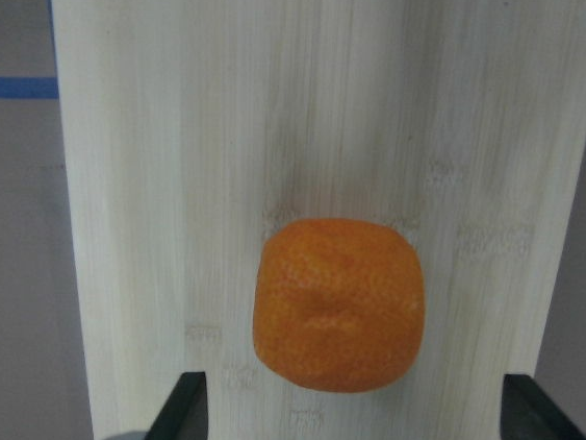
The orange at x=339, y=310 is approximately 6.5 cm in width.
